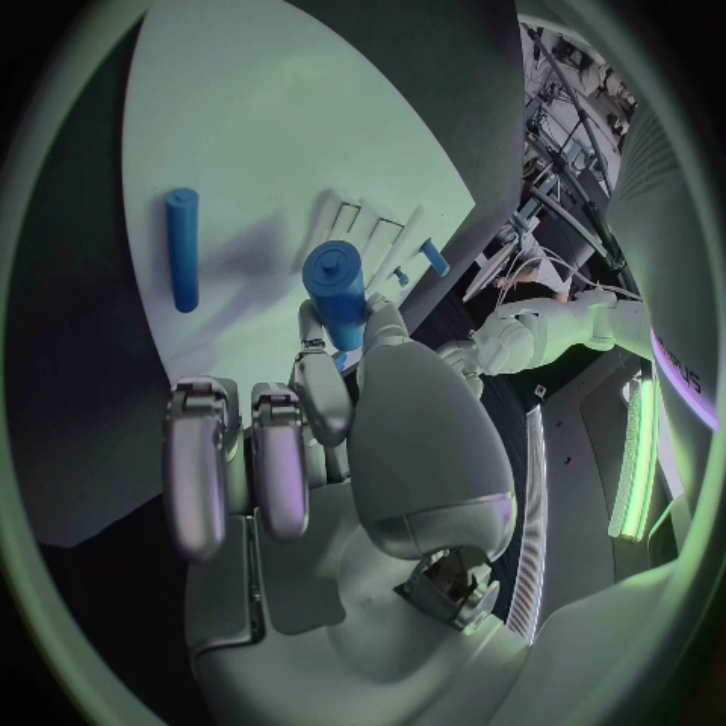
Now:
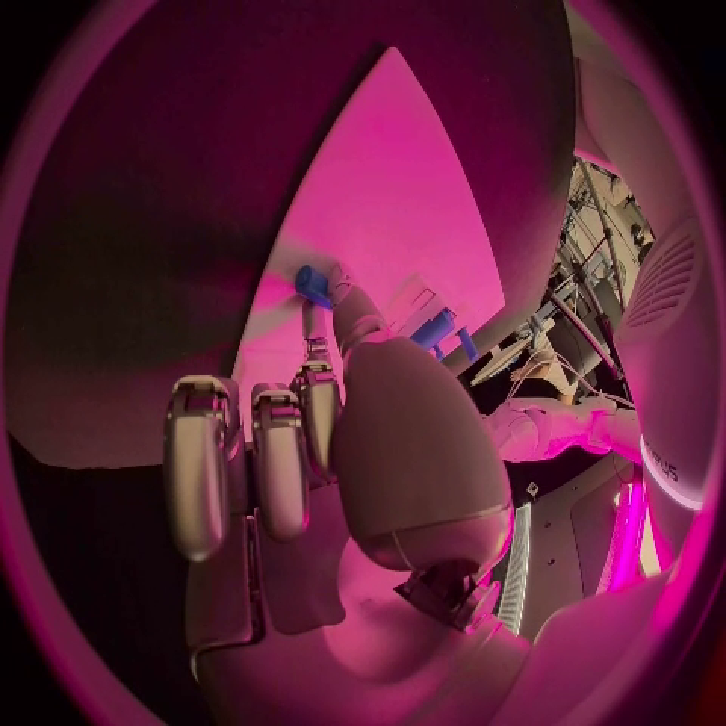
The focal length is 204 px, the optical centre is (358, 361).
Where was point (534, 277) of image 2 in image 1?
[504, 166]
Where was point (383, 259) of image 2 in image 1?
[270, 192]
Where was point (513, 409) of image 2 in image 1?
[503, 316]
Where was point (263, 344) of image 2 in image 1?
[183, 344]
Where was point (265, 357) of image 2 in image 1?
[194, 355]
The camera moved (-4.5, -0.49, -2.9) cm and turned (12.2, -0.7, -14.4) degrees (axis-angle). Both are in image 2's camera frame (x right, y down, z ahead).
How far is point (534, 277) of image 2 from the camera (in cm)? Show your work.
Same point in image 1: (504, 166)
Lens distortion: too large to triangulate
Depth by eye ~ 29.8 cm
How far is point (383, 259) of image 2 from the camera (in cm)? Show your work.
Same point in image 1: (270, 192)
Lens distortion: too large to triangulate
Depth by eye ~ 13.0 cm
